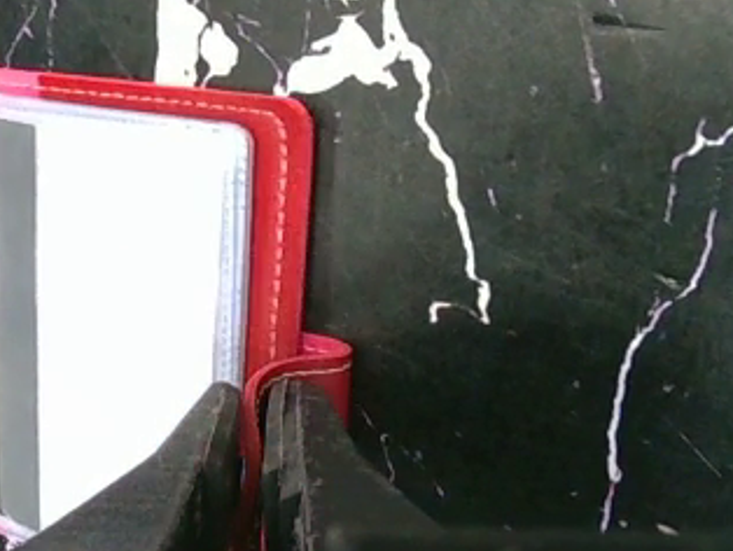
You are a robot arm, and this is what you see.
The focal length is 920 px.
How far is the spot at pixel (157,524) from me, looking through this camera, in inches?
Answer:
3.3
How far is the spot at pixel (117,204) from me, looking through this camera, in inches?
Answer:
6.4
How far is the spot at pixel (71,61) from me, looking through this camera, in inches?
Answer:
6.7
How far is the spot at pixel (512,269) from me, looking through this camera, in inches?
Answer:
5.7
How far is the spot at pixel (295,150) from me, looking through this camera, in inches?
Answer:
6.0
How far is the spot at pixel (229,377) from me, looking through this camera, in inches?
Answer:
6.4
